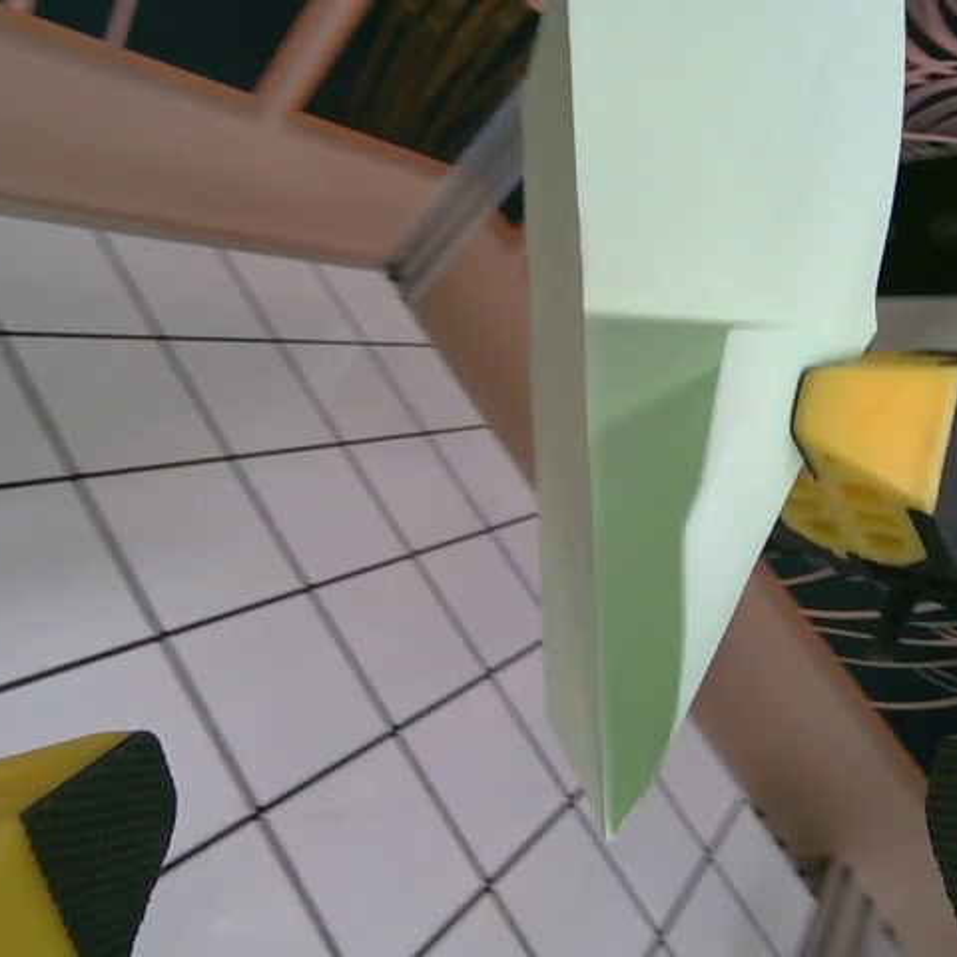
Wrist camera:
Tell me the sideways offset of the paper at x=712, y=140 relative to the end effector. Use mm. right: 31
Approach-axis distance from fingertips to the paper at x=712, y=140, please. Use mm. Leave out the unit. 95
